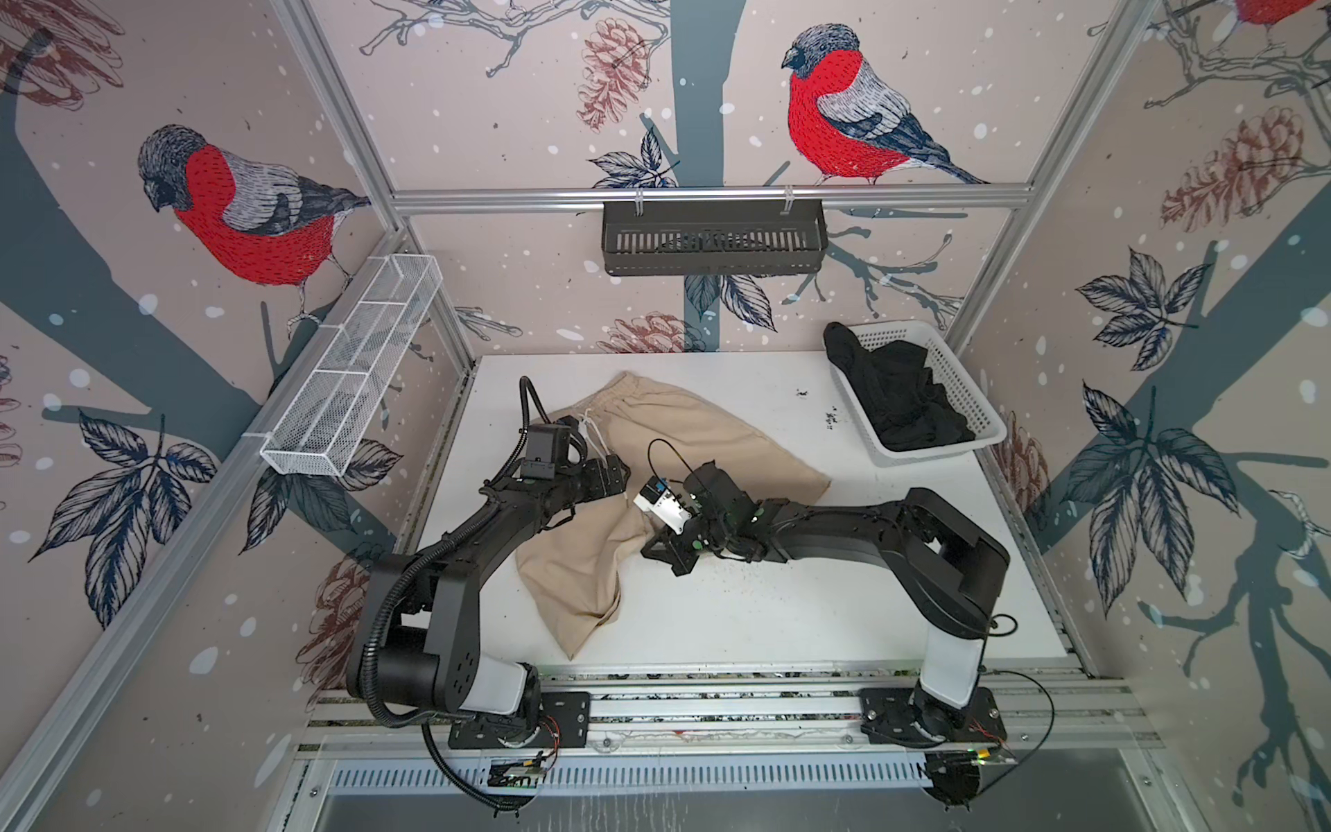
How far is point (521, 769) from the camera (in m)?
0.716
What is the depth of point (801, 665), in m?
0.809
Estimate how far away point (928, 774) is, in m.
0.703
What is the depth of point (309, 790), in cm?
69.3
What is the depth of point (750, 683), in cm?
79.9
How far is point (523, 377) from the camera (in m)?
0.766
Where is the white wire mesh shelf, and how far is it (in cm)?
(361, 338), 82.7 cm
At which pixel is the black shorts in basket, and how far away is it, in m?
(894, 383), 1.100 m
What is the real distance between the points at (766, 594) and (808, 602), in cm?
7.3
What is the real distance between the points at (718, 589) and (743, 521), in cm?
22.0
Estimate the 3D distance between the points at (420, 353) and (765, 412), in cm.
76.1
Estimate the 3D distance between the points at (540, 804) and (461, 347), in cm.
92.2
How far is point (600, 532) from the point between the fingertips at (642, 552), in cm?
11.1
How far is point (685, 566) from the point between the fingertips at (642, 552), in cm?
11.2
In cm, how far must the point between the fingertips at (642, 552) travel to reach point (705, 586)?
13.0
